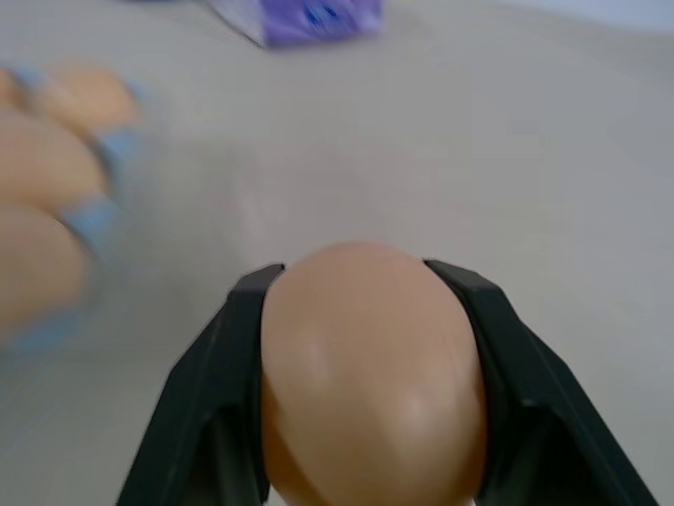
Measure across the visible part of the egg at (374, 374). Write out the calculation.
Real size ≈ 3.3 cm
Endpoints: (262, 374), (480, 374)
Size in the image = 480 - 262 = 218 px
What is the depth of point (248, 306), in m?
0.070
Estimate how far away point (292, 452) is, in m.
0.060
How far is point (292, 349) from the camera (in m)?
0.062
